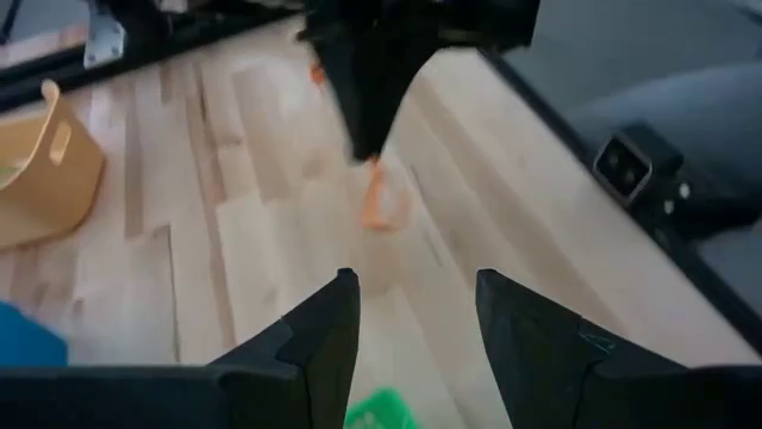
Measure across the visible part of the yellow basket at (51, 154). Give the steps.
Actual size ≈ 14.4 cm
Edges: (52, 82), (52, 235)
Size in the image = 235 - 82 = 153 px
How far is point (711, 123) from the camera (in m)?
0.34
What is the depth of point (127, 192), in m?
0.39
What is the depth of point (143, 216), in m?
0.37
